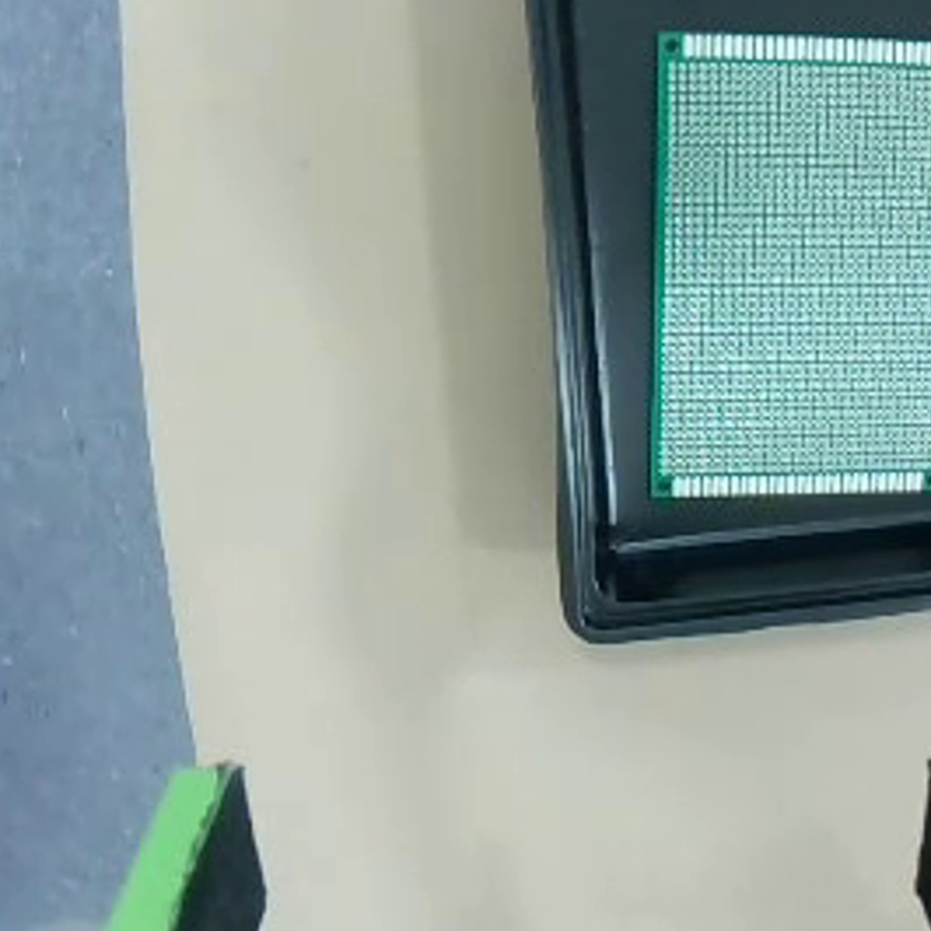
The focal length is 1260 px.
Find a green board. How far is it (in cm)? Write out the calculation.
Pixel: (810, 152)
Opposite edges: (806, 494), (815, 36)
Size in the image = √((815 − 806)² + (494 − 36)²) = 458 px
Physical size ≈ 11.9 cm
Distance = focal length × physical size / size in the image = 1260 × 11.9 / 458 = 32.7 cm
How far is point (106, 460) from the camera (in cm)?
122.4
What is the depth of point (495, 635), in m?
0.342
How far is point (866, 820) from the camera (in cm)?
36.9
